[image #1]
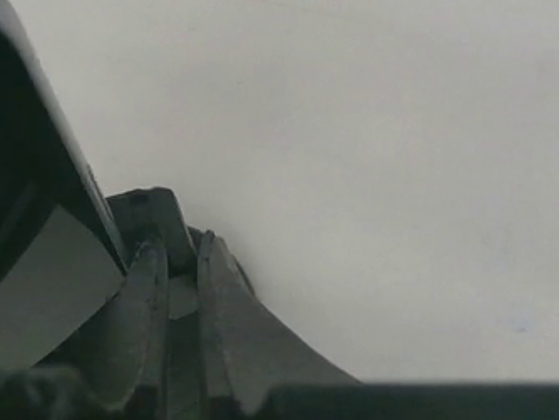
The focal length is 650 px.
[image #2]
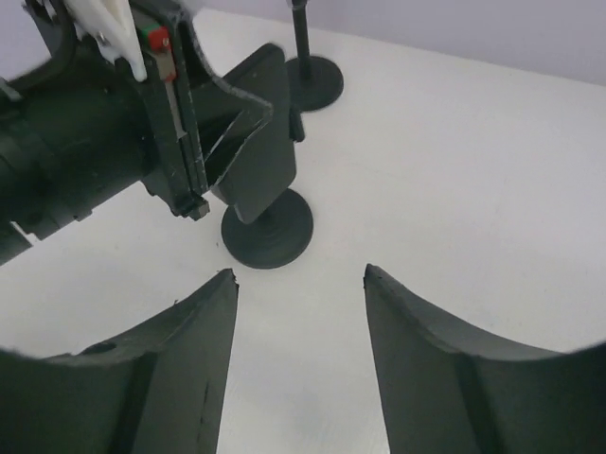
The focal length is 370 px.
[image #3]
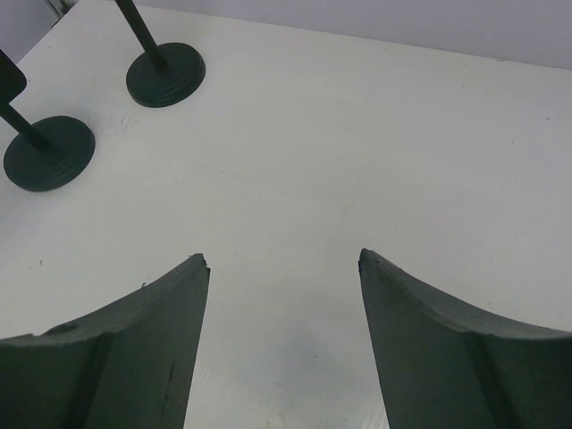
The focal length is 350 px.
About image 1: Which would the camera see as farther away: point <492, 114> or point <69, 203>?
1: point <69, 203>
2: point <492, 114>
2
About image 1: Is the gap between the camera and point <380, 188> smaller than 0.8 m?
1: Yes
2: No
1
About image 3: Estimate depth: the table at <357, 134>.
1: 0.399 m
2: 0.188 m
1
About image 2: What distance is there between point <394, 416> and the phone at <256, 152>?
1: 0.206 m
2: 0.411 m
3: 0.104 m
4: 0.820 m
1
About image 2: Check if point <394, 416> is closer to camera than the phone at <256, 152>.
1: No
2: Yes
2
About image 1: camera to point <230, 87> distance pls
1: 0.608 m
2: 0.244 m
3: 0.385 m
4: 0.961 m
3
